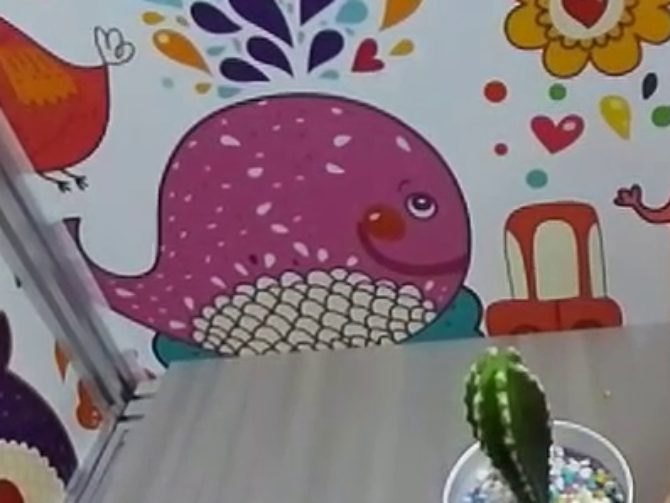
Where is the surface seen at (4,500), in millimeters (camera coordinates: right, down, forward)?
(-288, 224, 859)

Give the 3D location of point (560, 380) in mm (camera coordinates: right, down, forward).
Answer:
(213, 123, 812)

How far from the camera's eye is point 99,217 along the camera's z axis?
0.899m

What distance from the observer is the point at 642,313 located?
32.65 inches

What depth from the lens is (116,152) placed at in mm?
851

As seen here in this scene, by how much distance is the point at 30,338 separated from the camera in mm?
914

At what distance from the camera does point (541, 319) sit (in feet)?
2.817

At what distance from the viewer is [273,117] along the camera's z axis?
31.28 inches

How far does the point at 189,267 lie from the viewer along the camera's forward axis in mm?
910

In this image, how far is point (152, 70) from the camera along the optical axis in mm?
791

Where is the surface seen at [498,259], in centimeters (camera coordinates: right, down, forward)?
(15.5, 0.8, 82.9)

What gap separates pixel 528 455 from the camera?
527 mm
